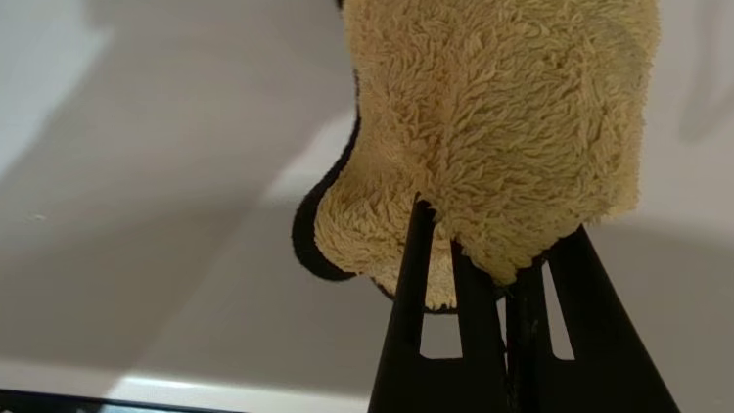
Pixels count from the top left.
At what distance from the camera does the point at (x=711, y=153) appear, in cm?
Roughly 33.1 centimetres from the viewpoint.
Say the depth of the point at (x=225, y=32). I need it in cm.
That's 30.7 centimetres.
How distant is the point at (x=108, y=278) from the point at (x=38, y=7), in cm?
I'd say 12.3 centimetres.
How far from the camera would you say the point at (x=101, y=137) is, in cm?
30.8 centimetres, roughly.
what is distance of the point at (x=108, y=278) to the camera
I need it in cm.
Looks like 30.1 centimetres.
Checking: how far is the point at (x=38, y=7) from my camera right now, in cm?
Approximately 28.7 centimetres.
what is distance between the point at (x=101, y=137) and the point at (x=225, y=32)
I need it in cm.
approx 7.6 centimetres
